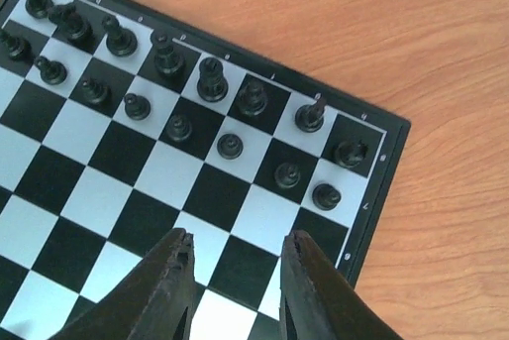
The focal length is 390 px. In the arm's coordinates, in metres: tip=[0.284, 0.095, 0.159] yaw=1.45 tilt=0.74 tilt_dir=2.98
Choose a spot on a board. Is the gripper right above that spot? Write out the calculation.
Board: pixel (50, 190)
Spot straight below the gripper: (237, 230)
Offset right in the image: about -0.111 m
Offset up in the image: about 0.023 m
Image right, in the arm's axes = (cos(yaw), sin(yaw)) = (cos(1.45), sin(1.45)) = (0.121, 0.993)
Image up, in the arm's axes = (-sin(yaw), cos(yaw)) = (-0.993, 0.121)
Move = offset right * image right + offset up * image up = -0.111 * (0.121, 0.993) + 0.023 * (-0.993, 0.121) = (-0.036, -0.107) m
New position = tip + move = (0.284, 0.095) + (-0.036, -0.107) = (0.248, -0.012) m
Distance to move = sqrt((-0.036)^2 + (-0.107)^2) = 0.113 m
Lined up (within 0.02 m)? 0.113 >= 0.02, so no
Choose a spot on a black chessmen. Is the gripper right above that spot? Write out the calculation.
Black chessmen: pixel (122, 43)
Spot straight below the gripper: (237, 230)
Offset right in the image: about -0.072 m
Offset up in the image: about 0.114 m
Image right, in the arm's axes = (cos(yaw), sin(yaw)) = (cos(1.45), sin(1.45)) = (0.121, 0.993)
Image up, in the arm's axes = (-sin(yaw), cos(yaw)) = (-0.993, 0.121)
Move = offset right * image right + offset up * image up = -0.072 * (0.121, 0.993) + 0.114 * (-0.993, 0.121) = (-0.122, -0.058) m
New position = tip + move = (0.284, 0.095) + (-0.122, -0.058) = (0.162, 0.037) m
Distance to move = sqrt((-0.122)^2 + (-0.058)^2) = 0.135 m
Lined up (within 0.02 m)? 0.135 >= 0.02, so no
